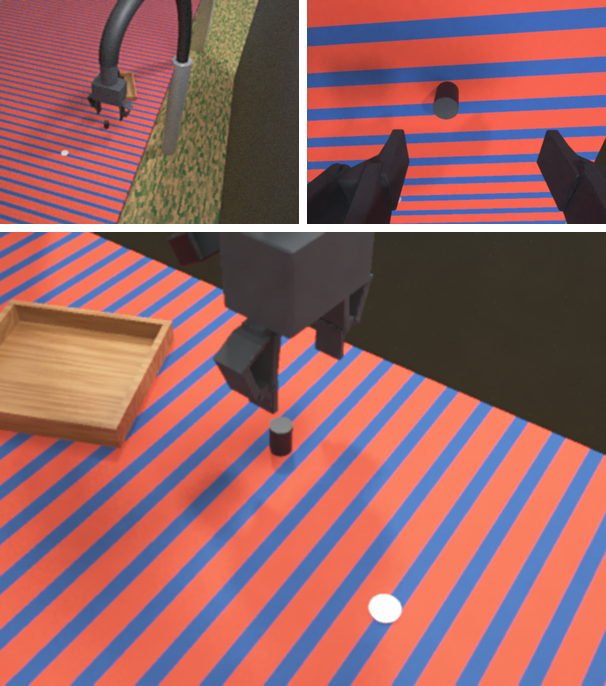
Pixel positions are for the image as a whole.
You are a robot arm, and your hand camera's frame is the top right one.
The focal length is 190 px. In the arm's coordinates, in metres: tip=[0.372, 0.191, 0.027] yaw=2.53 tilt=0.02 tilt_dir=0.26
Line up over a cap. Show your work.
Cap: pixel (446, 101)
Where the gripper would land: (468, 93)
Offset right in the image ≈ -0.017 m
Offset up in the image ≈ 0.007 m, ignoring height (the point only appears below the landing spot because of the viewpoint)
Image right, in the arm's axes = (cos(yaw), sin(yaw)) = (cos(2.53), sin(2.53)) = (-0.819, 0.574)
Image up, in the arm's axes = (-sin(yaw), cos(yaw)) = (-0.574, -0.819)
Move = offset right × image right + offset up × image up = -0.017 × (-0.819, 0.574) + 0.007 × (-0.574, -0.819) = (0.010, -0.015) m
New position = tip + move = (0.372, 0.191) + (0.010, -0.015) = (0.382, 0.176) m
Length of the move = √(0.010² + (-0.015)²) = 0.018 m
Lined up already (within 0.02 m)? 0.018 < 0.02, so yes
